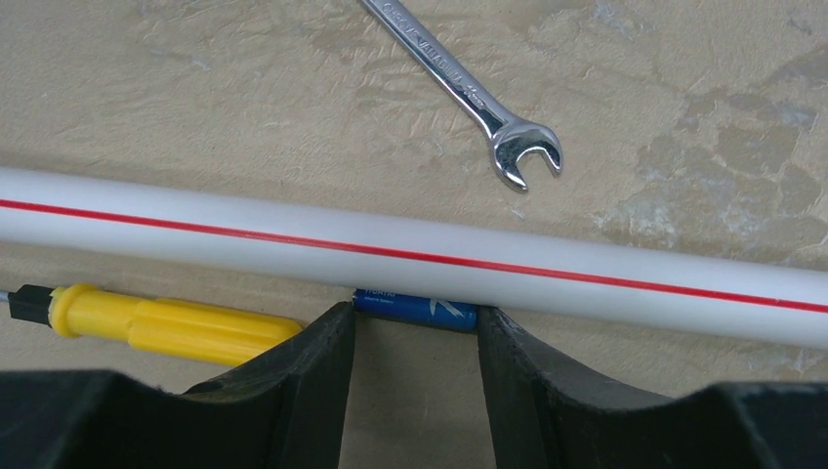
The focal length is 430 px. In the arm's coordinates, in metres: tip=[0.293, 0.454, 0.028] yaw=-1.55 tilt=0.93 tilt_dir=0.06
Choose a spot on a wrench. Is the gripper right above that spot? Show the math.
Wrench: at (470, 93)
Where the gripper would land: (416, 315)
Error right in the image ≈ 0.020 m
Error up in the image ≈ 0.080 m
Image right, in the arm's axes = (cos(yaw), sin(yaw)) = (cos(-1.55), sin(-1.55)) = (0.021, -1.000)
Image up, in the arm's axes = (-sin(yaw), cos(yaw)) = (1.000, 0.021)
Move = error right × image right + error up × image up = 0.020 × (0.021, -1.000) + 0.080 × (1.000, 0.021) = (0.080, -0.018) m
Goal = tip + move = (0.293, 0.454) + (0.080, -0.018) = (0.373, 0.436) m
Length of the move = √(0.080² + (-0.018)²) = 0.082 m
Lined up (within 0.02 m)? 0.082 ≥ 0.02, so no
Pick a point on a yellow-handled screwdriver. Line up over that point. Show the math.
Yellow-handled screwdriver: at (167, 323)
Where the gripper would land: (416, 315)
Error right in the image ≈ -0.082 m
Error up in the image ≈ -0.003 m
Image right, in the arm's axes = (cos(yaw), sin(yaw)) = (cos(-1.55), sin(-1.55)) = (0.021, -1.000)
Image up, in the arm's axes = (-sin(yaw), cos(yaw)) = (1.000, 0.021)
Move = error right × image right + error up × image up = -0.082 × (0.021, -1.000) + (-0.003) × (1.000, 0.021) = (-0.005, 0.082) m
Goal = tip + move = (0.293, 0.454) + (-0.005, 0.082) = (0.288, 0.536) m
Length of the move = √((-0.005)² + 0.082²) = 0.082 m
Already lined up (within 0.02 m)? 0.082 ≥ 0.02, so no
